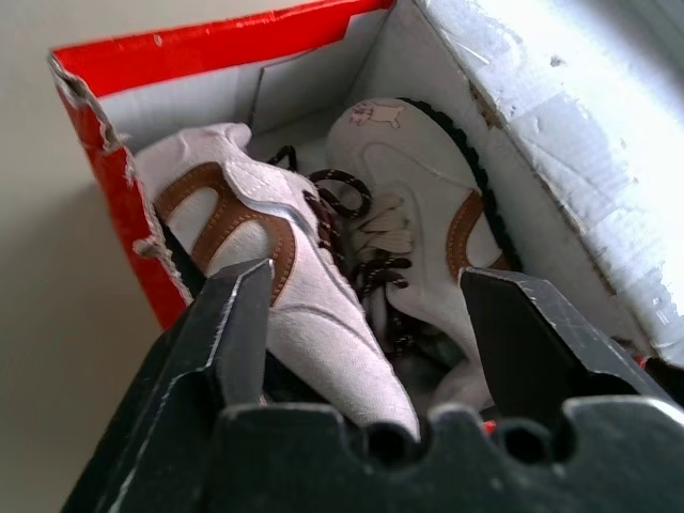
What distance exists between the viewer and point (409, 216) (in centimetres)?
17.5

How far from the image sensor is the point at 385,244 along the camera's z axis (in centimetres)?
17.9

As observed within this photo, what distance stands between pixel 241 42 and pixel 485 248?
0.388 feet

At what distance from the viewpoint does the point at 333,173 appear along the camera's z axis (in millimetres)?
189

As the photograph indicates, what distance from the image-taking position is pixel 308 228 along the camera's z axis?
0.147 meters

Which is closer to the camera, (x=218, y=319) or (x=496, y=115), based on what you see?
(x=218, y=319)

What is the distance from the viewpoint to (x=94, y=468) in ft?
0.188

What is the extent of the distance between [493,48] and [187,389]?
0.158m

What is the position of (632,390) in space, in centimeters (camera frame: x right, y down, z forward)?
(4.3, 2.0, 6.1)

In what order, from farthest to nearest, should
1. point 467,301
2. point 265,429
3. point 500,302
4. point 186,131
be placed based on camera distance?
point 186,131
point 467,301
point 500,302
point 265,429

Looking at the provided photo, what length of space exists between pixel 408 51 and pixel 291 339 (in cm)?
13.0

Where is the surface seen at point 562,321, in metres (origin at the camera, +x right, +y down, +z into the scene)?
(0.038, 0.011, 0.071)

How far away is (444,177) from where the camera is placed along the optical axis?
167 mm

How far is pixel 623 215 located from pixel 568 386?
0.313 feet

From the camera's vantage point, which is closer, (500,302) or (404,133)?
(500,302)

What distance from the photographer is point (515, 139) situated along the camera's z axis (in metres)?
0.146

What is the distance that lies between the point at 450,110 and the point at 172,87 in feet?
0.354

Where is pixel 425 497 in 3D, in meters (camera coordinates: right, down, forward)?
(0.010, 0.028, 0.048)

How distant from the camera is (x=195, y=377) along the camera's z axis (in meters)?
0.064

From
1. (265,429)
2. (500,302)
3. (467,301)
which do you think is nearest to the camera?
(265,429)

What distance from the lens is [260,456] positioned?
0.051 m

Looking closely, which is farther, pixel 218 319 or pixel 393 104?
pixel 393 104

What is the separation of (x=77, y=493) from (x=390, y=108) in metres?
0.166
